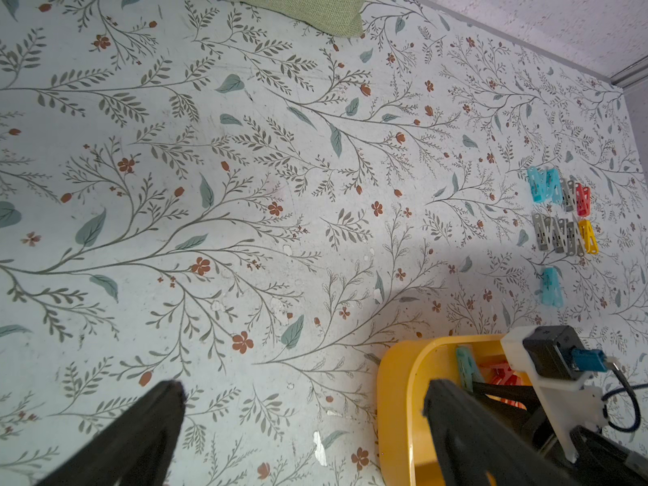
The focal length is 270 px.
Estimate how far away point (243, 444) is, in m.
0.25
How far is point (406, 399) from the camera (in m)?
0.24
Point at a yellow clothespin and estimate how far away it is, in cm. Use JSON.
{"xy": [586, 228], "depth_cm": 49.4}
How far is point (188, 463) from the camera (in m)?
0.23
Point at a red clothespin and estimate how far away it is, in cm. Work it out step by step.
Location: (583, 191)
Edge pixels: (583, 186), (583, 216)
Span in the image = 216 - 186 = 30 px
Real span ~ 5.5 cm
Distance = focal length * real span / span in the image = 270 * 5.5 / 30 = 49.5 cm
